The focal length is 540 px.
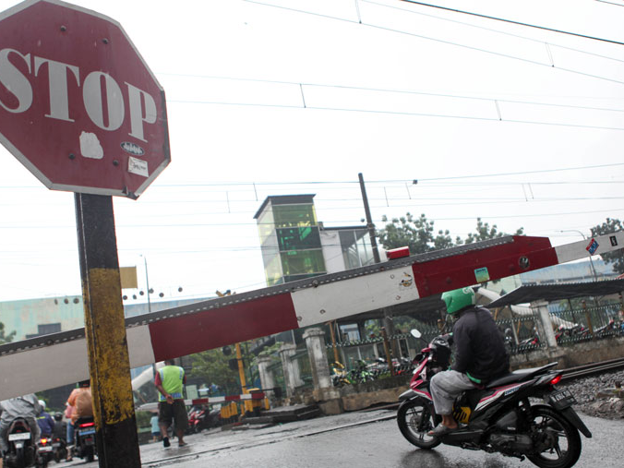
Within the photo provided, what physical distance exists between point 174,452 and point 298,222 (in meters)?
29.6

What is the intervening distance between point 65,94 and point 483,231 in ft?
137

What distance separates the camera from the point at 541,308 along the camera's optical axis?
15402 mm

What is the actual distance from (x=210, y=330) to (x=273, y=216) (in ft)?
112

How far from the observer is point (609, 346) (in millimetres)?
14795

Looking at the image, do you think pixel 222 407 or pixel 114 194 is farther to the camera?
pixel 222 407

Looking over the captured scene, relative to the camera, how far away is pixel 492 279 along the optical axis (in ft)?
13.3

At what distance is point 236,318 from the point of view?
335 centimetres

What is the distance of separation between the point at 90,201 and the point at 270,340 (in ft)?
83.0

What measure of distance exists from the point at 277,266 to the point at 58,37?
114ft

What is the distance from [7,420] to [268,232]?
2961 cm

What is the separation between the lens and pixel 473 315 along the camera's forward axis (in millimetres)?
4212

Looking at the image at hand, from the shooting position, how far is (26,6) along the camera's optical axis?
2.39 m

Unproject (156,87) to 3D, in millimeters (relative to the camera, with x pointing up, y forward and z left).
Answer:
(758, 2820, 803)

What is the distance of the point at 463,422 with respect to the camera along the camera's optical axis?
419cm

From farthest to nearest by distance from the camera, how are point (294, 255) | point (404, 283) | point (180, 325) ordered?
point (294, 255), point (404, 283), point (180, 325)

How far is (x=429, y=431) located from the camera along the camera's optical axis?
465cm

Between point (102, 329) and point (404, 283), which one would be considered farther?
point (404, 283)

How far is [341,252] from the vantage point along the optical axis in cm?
3936

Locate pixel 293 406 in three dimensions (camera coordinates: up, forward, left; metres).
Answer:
(-4.22, 13.22, 0.46)

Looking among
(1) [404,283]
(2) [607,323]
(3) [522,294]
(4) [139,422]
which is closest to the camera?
(1) [404,283]

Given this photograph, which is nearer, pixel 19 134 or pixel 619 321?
pixel 19 134

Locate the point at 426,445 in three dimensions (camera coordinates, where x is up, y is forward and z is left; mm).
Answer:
(-1899, 4818, -1025)
